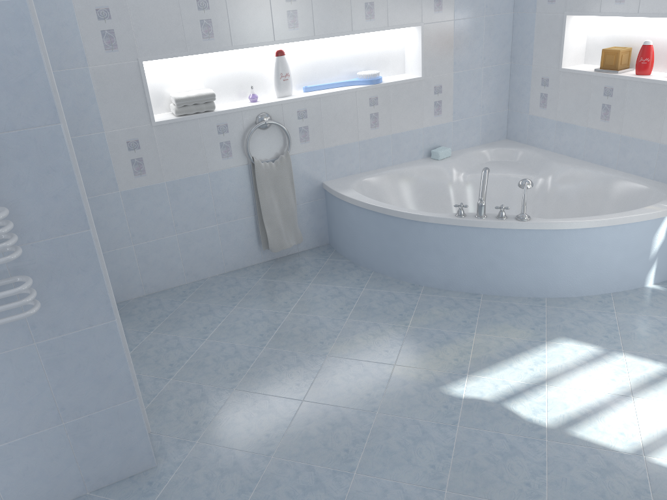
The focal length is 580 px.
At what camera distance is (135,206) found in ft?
10.7

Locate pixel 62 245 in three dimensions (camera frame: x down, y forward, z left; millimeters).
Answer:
(-13, 1782, 835)

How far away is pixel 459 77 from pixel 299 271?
5.71 ft

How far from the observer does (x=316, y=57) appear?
3647mm

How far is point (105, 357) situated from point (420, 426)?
1.23 meters

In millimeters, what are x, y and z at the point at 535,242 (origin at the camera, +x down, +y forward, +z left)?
(-39, 2999, -1050)

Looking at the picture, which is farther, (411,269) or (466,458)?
(411,269)

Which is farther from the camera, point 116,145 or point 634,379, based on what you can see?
point 116,145

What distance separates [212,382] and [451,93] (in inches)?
100

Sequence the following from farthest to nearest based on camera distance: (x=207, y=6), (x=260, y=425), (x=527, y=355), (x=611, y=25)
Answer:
1. (x=611, y=25)
2. (x=207, y=6)
3. (x=527, y=355)
4. (x=260, y=425)

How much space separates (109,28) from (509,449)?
2.68 m

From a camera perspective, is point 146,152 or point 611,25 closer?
point 146,152

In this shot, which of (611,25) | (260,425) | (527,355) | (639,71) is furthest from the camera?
(611,25)

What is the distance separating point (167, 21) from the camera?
3006mm

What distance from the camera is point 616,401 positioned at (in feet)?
7.76

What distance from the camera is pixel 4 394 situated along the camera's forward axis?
186 centimetres

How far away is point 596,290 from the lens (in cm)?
310

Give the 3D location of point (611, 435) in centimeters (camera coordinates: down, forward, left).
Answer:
(71, 220, -106)

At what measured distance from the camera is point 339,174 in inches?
150

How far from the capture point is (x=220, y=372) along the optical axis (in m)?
2.74

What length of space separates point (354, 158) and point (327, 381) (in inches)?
66.9

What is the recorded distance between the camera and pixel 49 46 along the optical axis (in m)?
2.81

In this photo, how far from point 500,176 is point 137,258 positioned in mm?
2408
